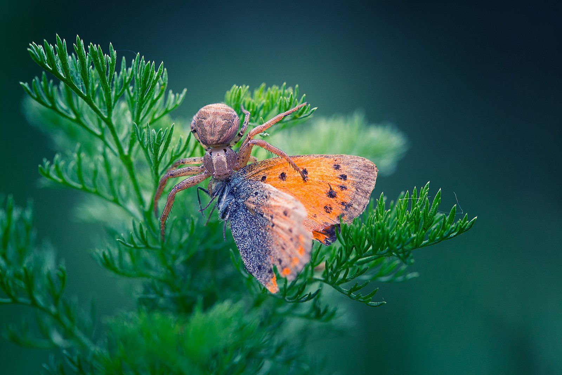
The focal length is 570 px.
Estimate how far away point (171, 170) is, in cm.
6.1
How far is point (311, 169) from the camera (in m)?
0.059
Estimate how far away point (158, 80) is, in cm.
5.9
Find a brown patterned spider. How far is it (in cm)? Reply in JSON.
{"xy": [219, 152], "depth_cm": 6.0}
